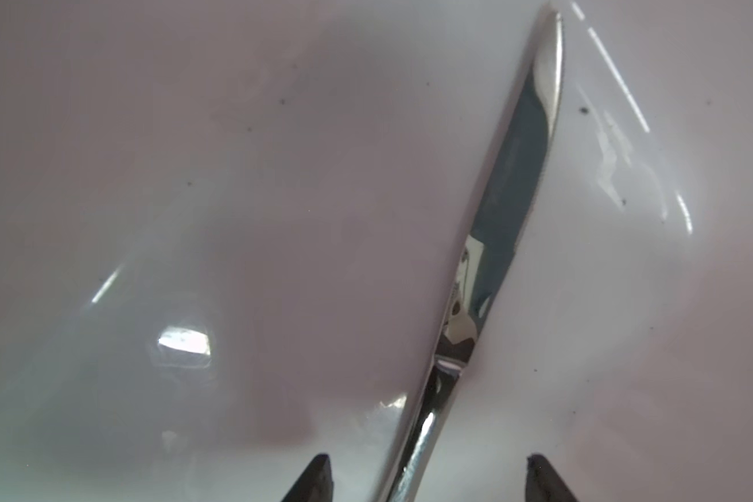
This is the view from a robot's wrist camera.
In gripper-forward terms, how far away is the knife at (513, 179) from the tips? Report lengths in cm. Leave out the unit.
4.4
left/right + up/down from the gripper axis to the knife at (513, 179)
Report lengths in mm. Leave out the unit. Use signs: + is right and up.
(25, 57)
